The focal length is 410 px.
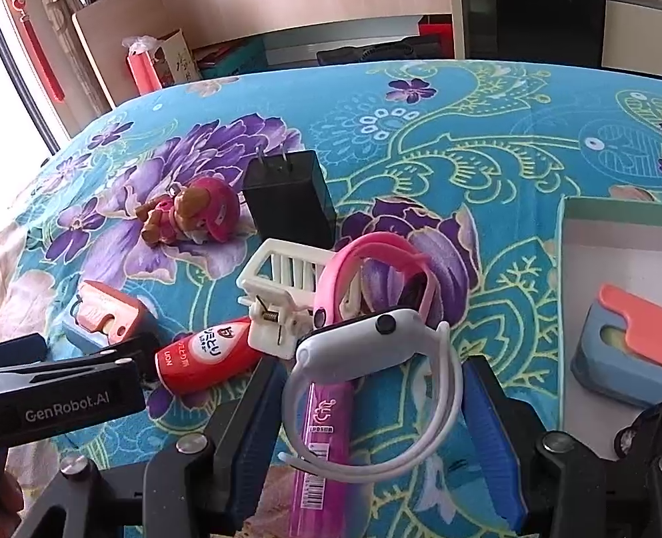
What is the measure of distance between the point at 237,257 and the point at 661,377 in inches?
8.86

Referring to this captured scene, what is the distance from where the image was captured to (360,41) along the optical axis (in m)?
1.452

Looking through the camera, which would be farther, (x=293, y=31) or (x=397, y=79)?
(x=293, y=31)

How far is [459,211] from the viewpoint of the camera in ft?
0.734

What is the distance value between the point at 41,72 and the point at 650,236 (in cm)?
166.3

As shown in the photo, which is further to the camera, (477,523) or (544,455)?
(477,523)

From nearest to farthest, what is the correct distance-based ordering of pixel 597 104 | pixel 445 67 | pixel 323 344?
pixel 323 344, pixel 597 104, pixel 445 67

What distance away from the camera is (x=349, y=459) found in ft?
0.484

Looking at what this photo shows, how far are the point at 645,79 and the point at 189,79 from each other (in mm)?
1437

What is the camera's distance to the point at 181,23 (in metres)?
1.421

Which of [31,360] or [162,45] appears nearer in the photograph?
[31,360]

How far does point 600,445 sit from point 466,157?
194 millimetres

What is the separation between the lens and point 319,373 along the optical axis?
4.58 inches

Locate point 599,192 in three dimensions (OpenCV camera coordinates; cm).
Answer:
(16.2, -4.6, 20.6)

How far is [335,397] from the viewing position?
0.158 metres

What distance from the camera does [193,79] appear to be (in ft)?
4.414

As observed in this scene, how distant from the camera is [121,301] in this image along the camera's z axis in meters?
0.209

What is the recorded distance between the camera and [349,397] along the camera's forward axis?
161 millimetres

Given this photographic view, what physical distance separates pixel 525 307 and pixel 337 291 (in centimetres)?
9.0

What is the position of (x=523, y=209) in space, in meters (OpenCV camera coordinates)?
(0.109, -0.034, 0.212)

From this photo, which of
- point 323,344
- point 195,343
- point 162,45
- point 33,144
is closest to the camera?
point 323,344

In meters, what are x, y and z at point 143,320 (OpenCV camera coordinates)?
(-0.101, 0.027, 0.201)

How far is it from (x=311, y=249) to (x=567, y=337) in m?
0.124
